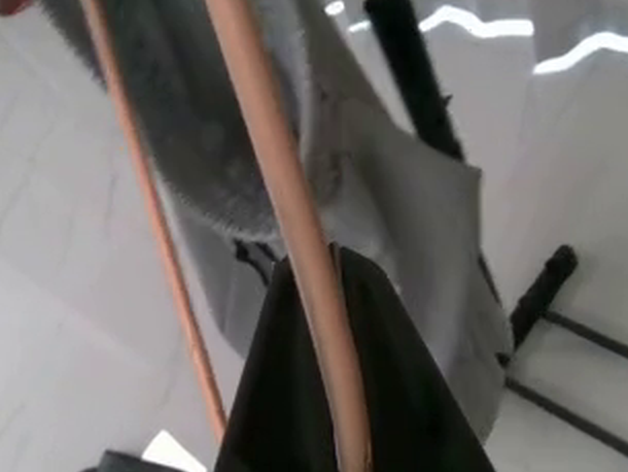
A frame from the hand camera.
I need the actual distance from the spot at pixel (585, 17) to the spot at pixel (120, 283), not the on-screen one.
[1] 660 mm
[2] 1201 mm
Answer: [2]
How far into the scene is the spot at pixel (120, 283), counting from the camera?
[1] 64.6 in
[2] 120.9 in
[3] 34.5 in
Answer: [1]
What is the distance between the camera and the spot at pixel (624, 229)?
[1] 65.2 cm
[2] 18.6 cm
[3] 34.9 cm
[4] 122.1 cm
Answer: [4]
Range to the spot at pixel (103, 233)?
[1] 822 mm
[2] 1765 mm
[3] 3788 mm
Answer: [2]
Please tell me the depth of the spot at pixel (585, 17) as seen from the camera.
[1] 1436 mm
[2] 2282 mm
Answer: [1]
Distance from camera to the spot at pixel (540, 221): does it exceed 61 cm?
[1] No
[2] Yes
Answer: [2]
